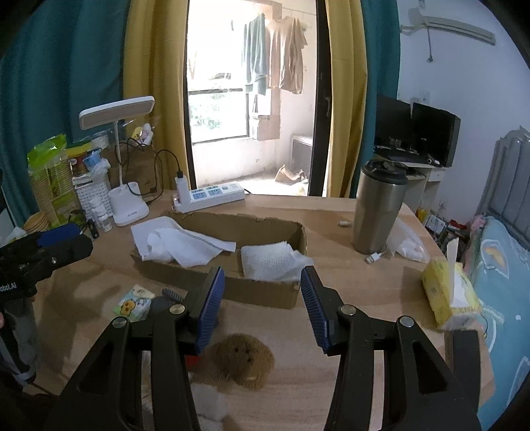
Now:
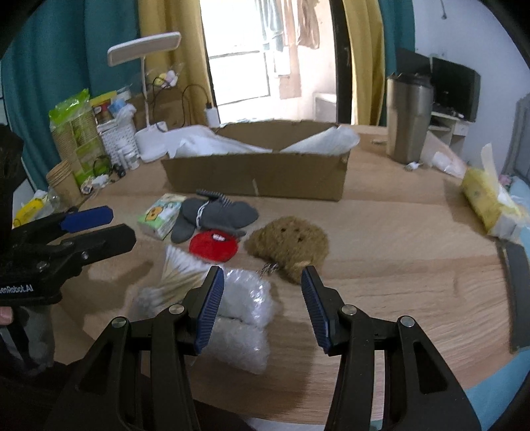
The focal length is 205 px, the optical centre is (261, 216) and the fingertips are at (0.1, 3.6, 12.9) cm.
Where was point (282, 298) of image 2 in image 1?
[235, 397]
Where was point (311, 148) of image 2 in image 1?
[267, 268]
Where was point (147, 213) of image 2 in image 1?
[121, 305]
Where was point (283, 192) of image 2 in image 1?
[242, 299]
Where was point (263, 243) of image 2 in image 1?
[220, 357]
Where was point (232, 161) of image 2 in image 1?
[195, 274]
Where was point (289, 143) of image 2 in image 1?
[252, 238]
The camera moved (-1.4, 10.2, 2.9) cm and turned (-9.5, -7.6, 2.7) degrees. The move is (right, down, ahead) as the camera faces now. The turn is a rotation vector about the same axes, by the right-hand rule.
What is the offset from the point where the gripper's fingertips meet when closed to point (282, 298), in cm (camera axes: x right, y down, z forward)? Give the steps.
In image 1: (235, 397)
Lens distortion: too large to triangulate
Estimated depth ≈ 16.5 cm
Right of the camera ≈ 1.8 cm
Down from the camera ≈ 7.0 cm
From the fingertips = (right, down, depth) − fingertips = (1.8, 7.0, 16.5) − (0.1, 3.6, 12.9) = (1.7, 3.4, 3.6) cm
Is that point where the fingertips would close? no
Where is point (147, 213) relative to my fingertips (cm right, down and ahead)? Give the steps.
In image 1: (121, 305)
Lens distortion: too large to triangulate
Estimated depth ≈ 24.5 cm
Right of the camera ≈ -15.4 cm
Down from the camera ≈ -0.4 cm
From the fingertips = (right, down, depth) − fingertips = (-15.4, -0.4, 24.5) − (0.1, 3.6, 12.9) = (-15.5, -4.0, 11.6) cm
Is that point where the fingertips would close? no
